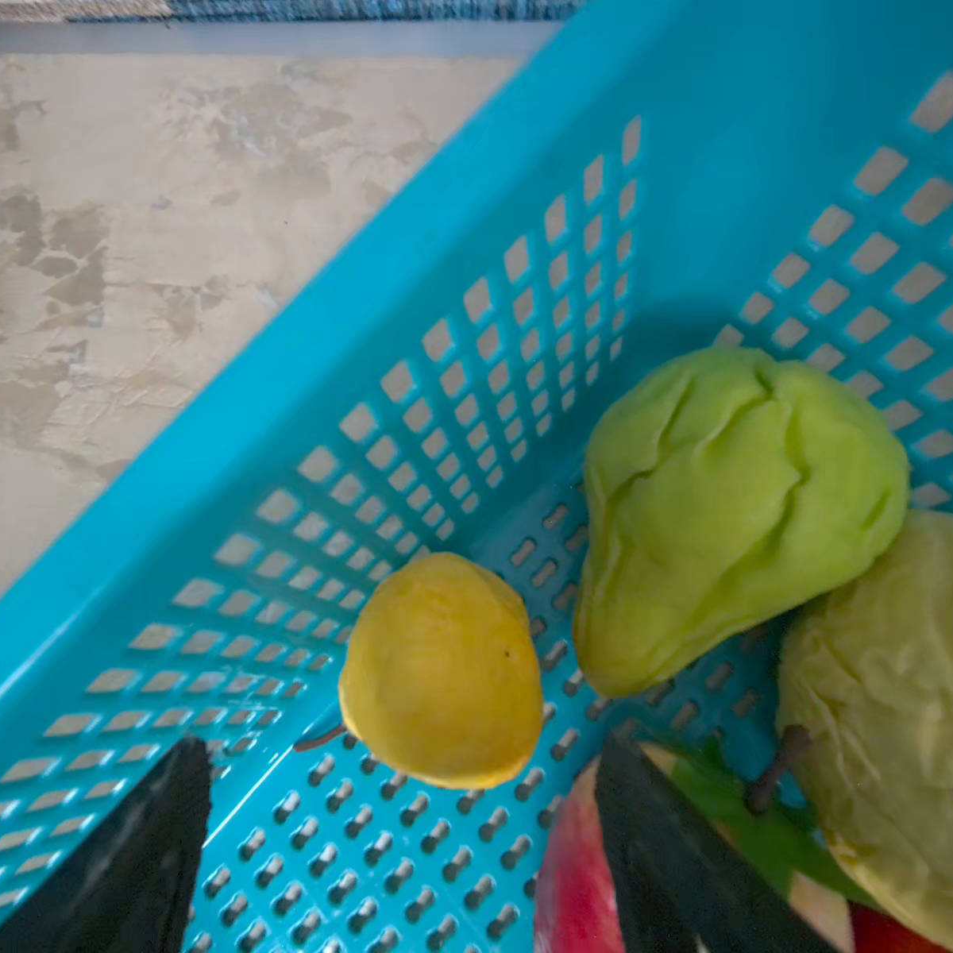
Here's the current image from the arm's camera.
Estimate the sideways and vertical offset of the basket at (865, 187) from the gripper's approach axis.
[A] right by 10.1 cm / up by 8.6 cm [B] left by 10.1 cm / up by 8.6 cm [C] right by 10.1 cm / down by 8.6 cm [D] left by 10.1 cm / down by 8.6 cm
[A] right by 10.1 cm / up by 8.6 cm
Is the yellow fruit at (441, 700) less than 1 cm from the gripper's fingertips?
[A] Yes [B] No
[B] No
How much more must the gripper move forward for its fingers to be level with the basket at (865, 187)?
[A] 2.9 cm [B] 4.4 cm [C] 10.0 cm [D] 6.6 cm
[D] 6.6 cm
